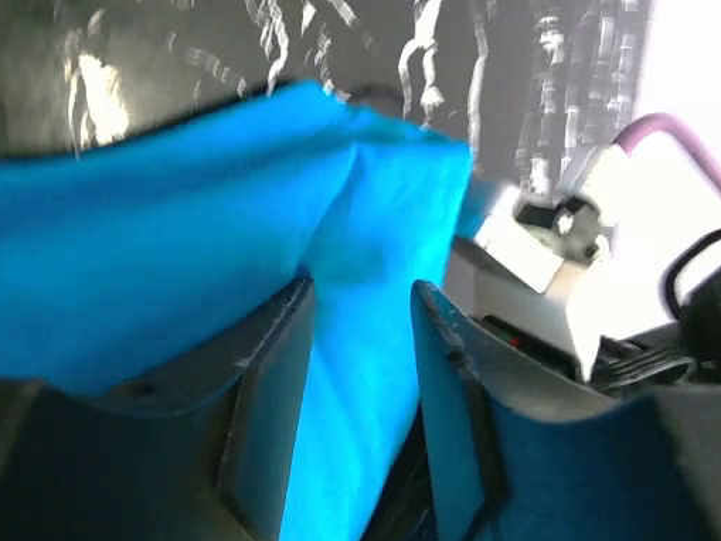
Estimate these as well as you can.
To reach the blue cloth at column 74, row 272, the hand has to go left.
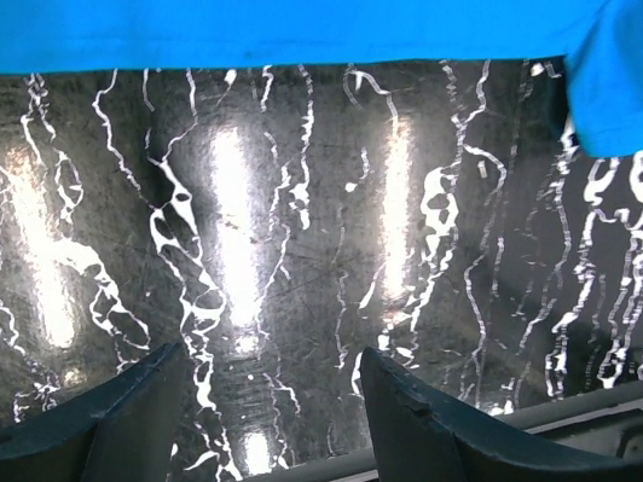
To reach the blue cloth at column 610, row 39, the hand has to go right.
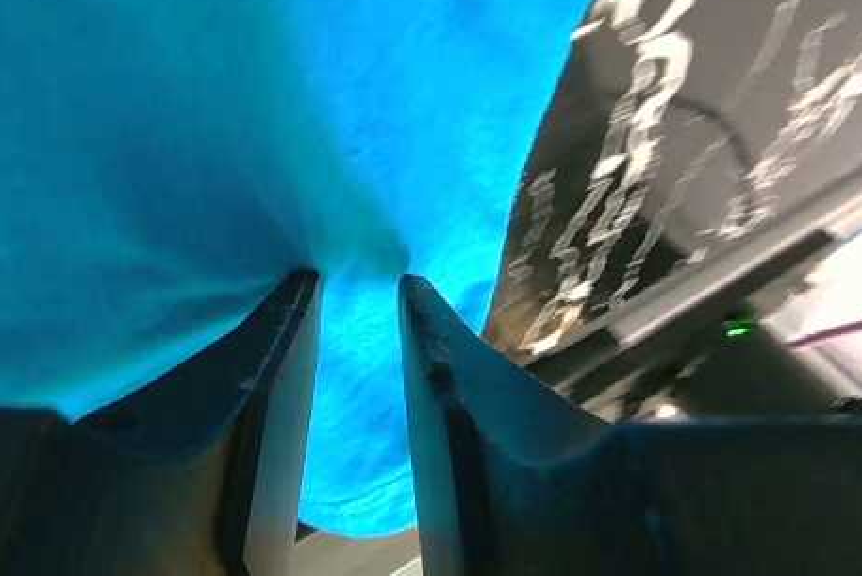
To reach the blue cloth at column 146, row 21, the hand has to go left.
